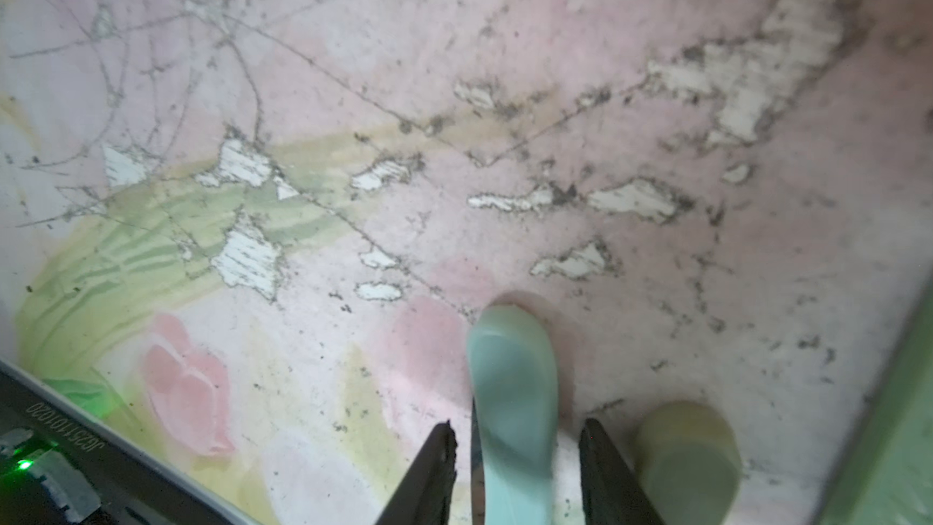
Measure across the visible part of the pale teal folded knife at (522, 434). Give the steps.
True span ~ 2.0 cm
Edges: (480, 437), (556, 432)
Apparent span = sqrt((556 - 480)**2 + (437 - 432)**2) = 76 px
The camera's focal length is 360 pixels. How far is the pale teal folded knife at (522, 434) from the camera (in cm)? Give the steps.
Distance from the camera = focal length * true span / apparent span = 360 * 2.0 / 76 = 9.5 cm
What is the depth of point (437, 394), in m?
0.109
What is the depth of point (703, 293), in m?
0.079
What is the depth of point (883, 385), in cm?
7.4
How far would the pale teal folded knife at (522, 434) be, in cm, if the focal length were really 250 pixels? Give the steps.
Distance from the camera = focal length * true span / apparent span = 250 * 2.0 / 76 = 6.6 cm
